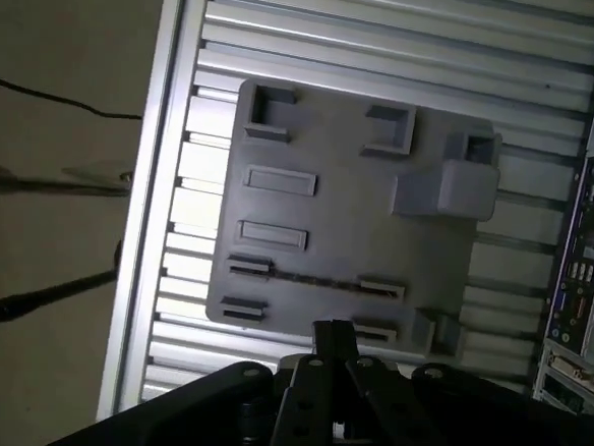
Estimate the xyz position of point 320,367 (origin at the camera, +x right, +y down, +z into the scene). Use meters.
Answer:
(0.007, 0.043, 0.119)

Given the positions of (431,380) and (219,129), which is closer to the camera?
(431,380)

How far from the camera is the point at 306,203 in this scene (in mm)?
339

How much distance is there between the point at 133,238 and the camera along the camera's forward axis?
1.141 feet

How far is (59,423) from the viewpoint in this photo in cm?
118.0

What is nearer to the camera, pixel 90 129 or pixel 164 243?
pixel 164 243

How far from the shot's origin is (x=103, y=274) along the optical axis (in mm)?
875

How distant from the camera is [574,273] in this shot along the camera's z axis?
1.051 feet

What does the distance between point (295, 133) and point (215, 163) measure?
73mm

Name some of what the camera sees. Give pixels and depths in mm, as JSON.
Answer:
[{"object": "grey moulded holder plate", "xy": [332, 215], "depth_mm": 339}]

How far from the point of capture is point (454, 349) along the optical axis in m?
0.313

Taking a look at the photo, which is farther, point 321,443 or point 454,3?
point 454,3

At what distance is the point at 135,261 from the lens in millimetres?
349

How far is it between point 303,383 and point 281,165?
0.814ft

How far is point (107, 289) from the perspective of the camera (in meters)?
1.160

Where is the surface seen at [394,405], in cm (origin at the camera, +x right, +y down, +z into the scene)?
(2.3, 4.4, 9.5)

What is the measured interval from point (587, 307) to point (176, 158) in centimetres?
34.8

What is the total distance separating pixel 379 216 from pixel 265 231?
0.097 metres
